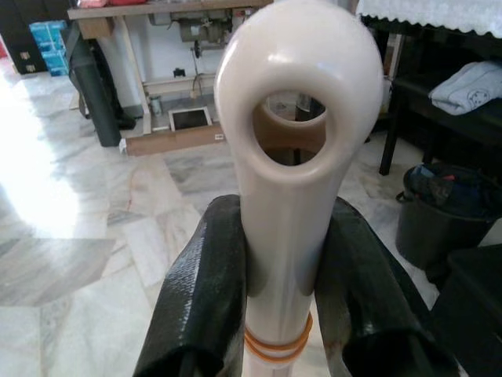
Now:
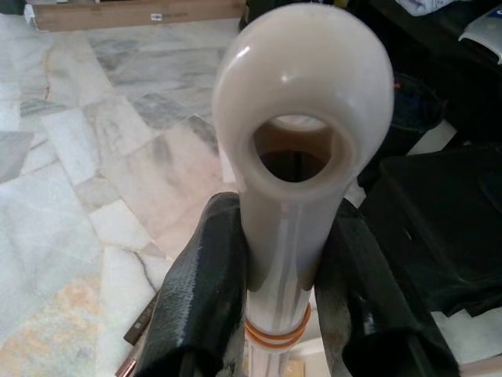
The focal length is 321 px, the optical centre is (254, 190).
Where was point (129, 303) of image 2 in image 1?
out of view
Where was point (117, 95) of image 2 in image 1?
[185, 204]
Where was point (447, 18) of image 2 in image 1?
[488, 114]
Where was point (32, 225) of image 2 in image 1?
[106, 326]
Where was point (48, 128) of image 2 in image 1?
[127, 235]
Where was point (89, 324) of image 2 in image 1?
out of view
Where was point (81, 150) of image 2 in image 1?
[154, 253]
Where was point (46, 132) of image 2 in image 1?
[126, 238]
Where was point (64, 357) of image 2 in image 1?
out of view
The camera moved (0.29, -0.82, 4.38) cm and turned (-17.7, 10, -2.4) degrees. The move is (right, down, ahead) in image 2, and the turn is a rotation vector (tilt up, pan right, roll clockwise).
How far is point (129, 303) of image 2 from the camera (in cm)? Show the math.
Same point in image 1: out of view, so can't triangulate
Depth by eye ~ 77.5 cm
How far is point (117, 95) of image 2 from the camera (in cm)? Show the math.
Same point in image 1: (185, 204)
Lens distortion: small
Corrected for the turn = (185, 204) rotated by (17.7, -10, 2.4) degrees = (121, 96)
Disparity in x = 121 - 117 = 4 px, too small to triangulate
Depth by eye ~ 116.4 cm
